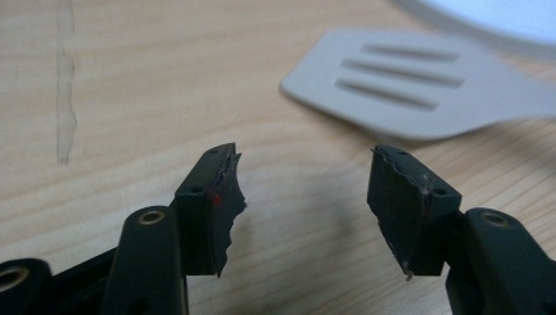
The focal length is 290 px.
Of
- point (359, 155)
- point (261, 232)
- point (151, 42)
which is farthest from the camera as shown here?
point (151, 42)

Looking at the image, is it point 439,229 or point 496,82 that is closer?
point 439,229

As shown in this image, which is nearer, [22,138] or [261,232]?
[261,232]

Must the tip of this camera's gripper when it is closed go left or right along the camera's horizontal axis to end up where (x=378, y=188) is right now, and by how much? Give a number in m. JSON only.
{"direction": "right", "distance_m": 0.023}

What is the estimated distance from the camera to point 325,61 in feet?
0.55

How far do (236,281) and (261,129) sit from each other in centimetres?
7.0

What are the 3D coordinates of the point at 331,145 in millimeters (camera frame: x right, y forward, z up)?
(25, 135, 6)

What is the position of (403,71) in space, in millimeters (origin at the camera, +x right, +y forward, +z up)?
(71, 162, 49)

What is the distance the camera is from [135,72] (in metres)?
0.16

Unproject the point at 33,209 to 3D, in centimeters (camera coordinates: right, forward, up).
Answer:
(-10.0, 11.6, -2.1)

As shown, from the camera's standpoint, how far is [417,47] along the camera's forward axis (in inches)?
6.88

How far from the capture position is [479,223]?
0.209 ft

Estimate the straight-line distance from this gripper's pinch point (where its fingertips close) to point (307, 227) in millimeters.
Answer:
20

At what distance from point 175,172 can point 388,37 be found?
0.15 meters

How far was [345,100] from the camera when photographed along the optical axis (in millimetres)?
145

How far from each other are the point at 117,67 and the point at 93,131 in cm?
4.6

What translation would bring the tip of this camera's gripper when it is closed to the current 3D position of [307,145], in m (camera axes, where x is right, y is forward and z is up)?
(0.004, 0.021, 0.013)

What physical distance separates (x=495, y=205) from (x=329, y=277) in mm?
78

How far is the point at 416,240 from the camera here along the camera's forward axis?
7.2cm

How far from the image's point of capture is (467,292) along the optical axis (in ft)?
0.21

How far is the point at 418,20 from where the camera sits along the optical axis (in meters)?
0.19

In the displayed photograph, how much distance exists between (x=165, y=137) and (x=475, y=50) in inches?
7.44

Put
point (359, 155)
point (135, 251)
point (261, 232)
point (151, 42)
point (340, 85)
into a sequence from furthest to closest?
1. point (151, 42)
2. point (340, 85)
3. point (359, 155)
4. point (261, 232)
5. point (135, 251)

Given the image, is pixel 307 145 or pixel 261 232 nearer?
pixel 261 232

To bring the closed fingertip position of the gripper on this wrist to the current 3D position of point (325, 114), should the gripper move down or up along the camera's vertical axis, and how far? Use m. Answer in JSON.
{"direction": "up", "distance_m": 0.029}

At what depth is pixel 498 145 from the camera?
13.6 cm
